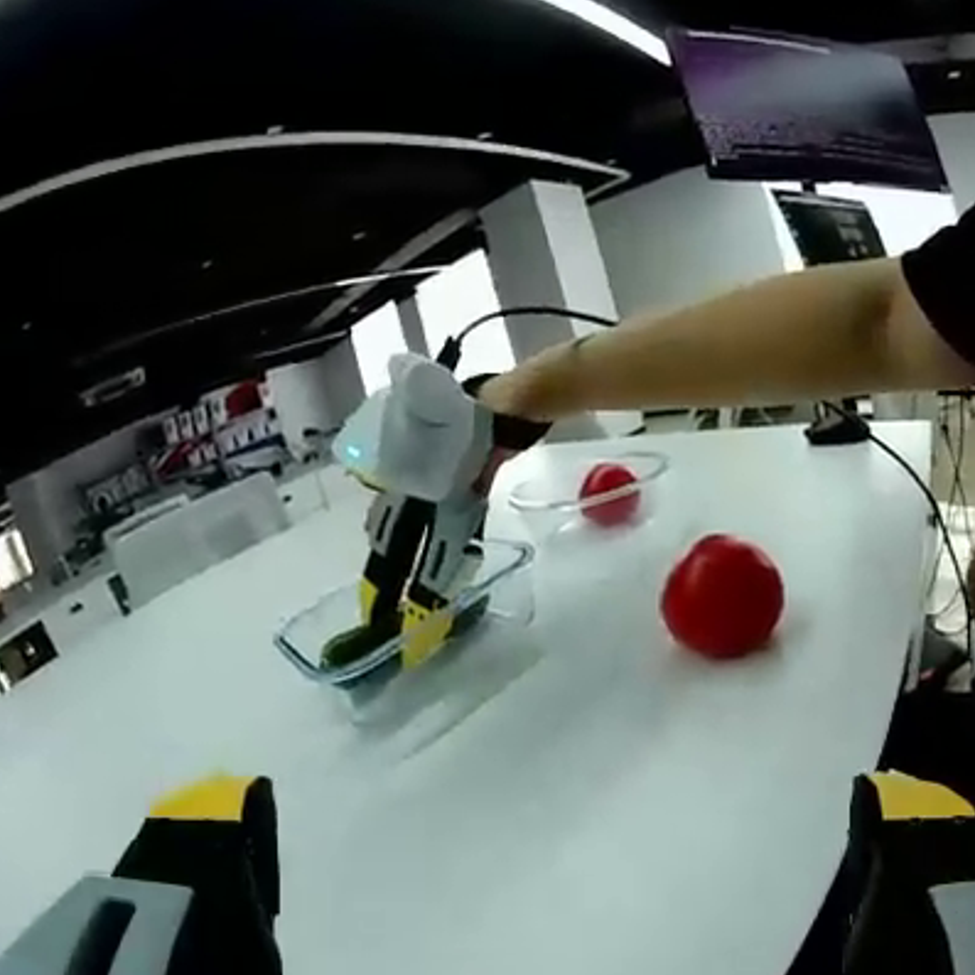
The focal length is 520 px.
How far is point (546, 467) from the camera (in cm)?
91.9
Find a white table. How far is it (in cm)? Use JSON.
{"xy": [543, 841], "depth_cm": 20.4}
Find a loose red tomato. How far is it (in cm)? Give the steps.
Position in the image: (723, 595)
Opposite edges: (697, 652), (751, 544)
Apparent size = sqrt((751 - 697)^2 + (652 - 544)^2) = 121 px
True size: about 7.0 cm
Distance = focal length * true size / apparent size = 520 * 7.0 / 121 = 30.1 cm
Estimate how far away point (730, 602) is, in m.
0.278
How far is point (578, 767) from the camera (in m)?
0.246
